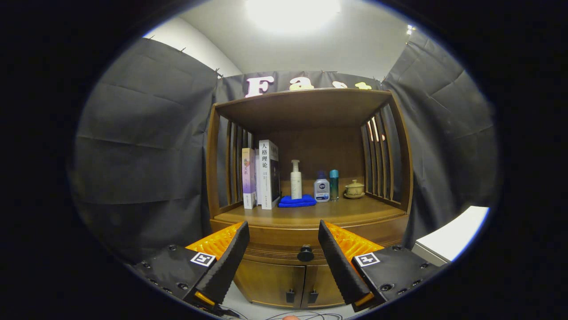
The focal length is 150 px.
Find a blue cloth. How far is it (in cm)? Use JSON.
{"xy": [306, 201], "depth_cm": 48.5}
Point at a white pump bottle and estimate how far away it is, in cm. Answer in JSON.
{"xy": [294, 174], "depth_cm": 55.2}
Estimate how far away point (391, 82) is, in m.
1.06
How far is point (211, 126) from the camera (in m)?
0.36
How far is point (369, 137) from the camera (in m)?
0.52
